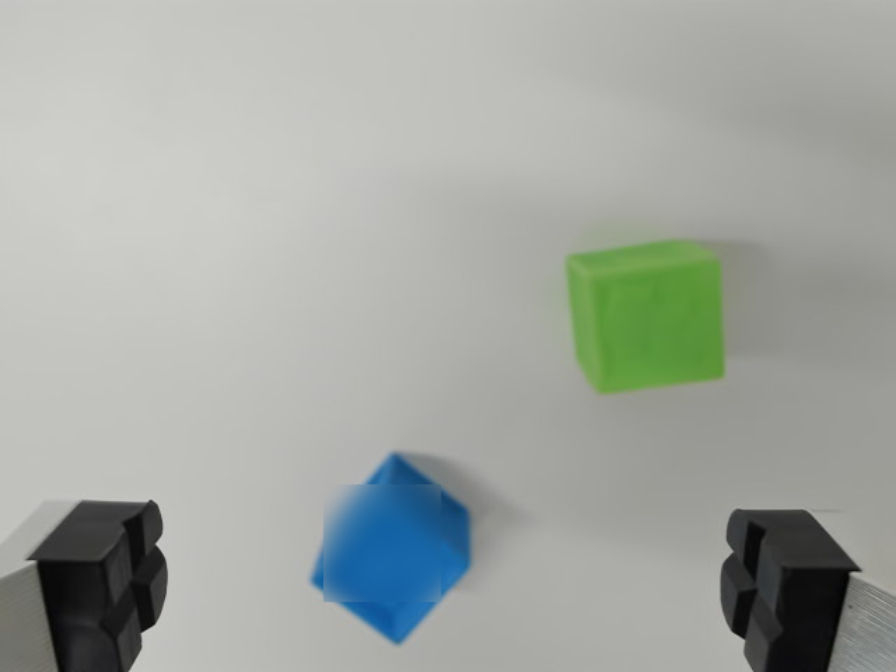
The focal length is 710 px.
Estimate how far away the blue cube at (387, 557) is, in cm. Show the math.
Actual size ~ 7.2 cm
Edge pixels: (348, 609), (440, 488)
Apparent size = sqrt((440 - 348)**2 + (609 - 488)**2) = 152 px
Distance from the camera = focal length * actual size / apparent size = 710 * 7.2 / 152 = 33.6 cm
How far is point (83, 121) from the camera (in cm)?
33.1
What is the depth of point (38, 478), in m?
0.37
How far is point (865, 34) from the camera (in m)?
0.32
